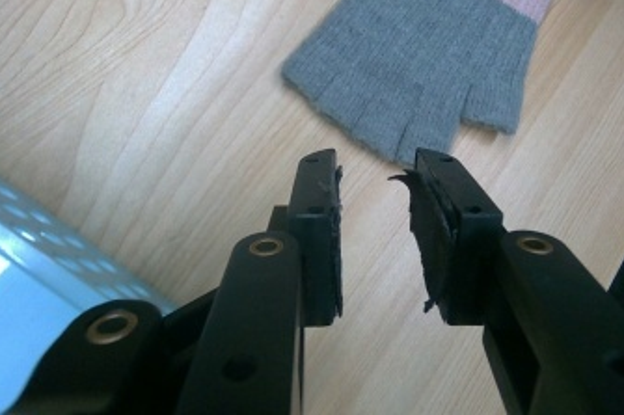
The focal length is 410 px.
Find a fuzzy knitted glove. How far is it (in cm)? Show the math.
Position in the image: (410, 64)
Opposite edges: (284, 66), (526, 66)
Span in the image = 526 - 284 = 242 px
True span ≈ 12.5 cm
Depth = focal length * true span / span in the image = 410 * 12.5 / 242 = 21.2 cm
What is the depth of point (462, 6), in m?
0.21
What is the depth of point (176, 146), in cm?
18.2
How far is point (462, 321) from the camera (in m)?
0.09
